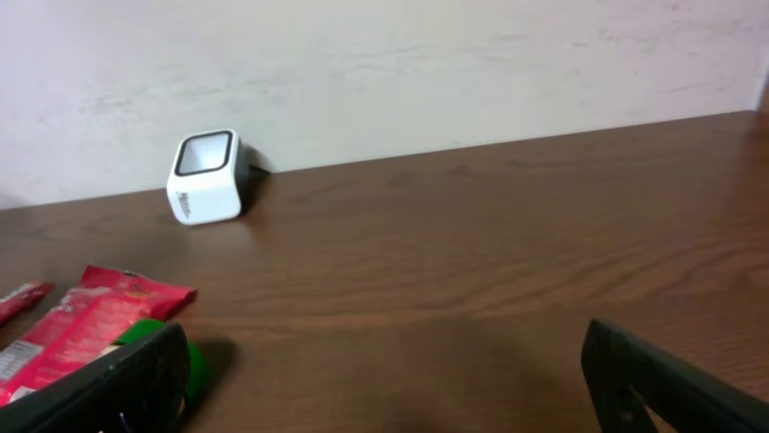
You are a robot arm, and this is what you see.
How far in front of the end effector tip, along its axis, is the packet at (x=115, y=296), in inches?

8.3in.

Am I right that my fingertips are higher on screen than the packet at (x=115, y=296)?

No.

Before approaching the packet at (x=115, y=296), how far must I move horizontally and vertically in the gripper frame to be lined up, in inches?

Left 9.4in; down 5.4in.

